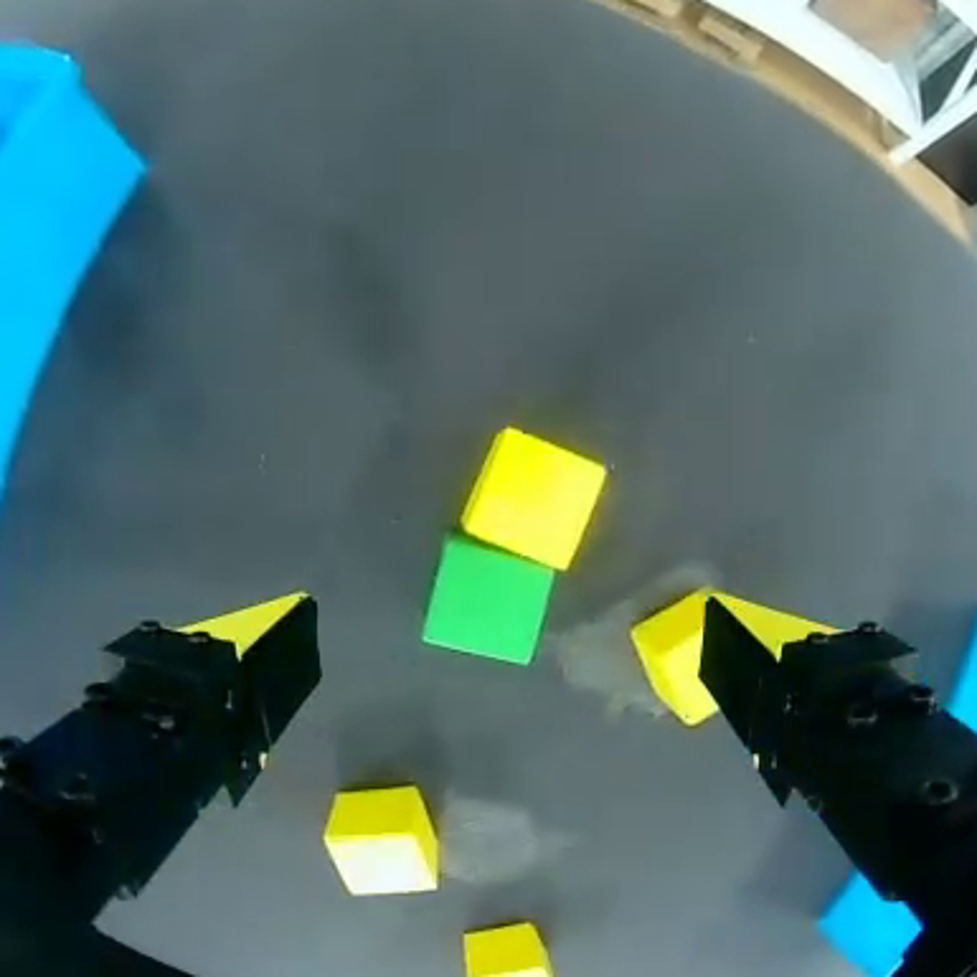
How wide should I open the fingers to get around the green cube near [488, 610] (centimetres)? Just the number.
2.9

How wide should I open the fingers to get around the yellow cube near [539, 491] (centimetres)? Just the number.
3.0

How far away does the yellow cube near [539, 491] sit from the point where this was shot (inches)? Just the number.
5.4

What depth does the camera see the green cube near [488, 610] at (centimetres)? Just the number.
13.3

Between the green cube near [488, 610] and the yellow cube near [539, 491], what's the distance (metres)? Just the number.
0.034

